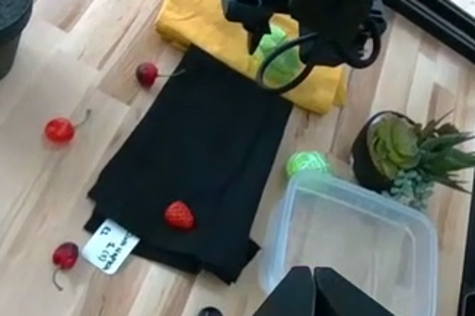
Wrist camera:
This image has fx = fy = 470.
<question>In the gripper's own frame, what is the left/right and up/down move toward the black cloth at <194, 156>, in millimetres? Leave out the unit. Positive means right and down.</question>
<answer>(-98, 61)</answer>
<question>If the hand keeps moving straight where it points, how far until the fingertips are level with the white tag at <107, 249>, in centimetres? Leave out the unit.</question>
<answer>29.5</answer>
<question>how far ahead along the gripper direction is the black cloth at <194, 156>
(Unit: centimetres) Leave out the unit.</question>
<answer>38.7</answer>
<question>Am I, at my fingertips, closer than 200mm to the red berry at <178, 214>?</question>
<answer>Nope.</answer>
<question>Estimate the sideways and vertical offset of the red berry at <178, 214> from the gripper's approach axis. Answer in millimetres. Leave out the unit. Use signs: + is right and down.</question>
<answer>(-106, 104)</answer>
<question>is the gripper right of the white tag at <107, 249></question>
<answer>Yep.</answer>
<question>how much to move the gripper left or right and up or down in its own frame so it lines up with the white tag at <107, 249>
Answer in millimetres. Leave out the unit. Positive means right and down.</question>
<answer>(-166, 126)</answer>
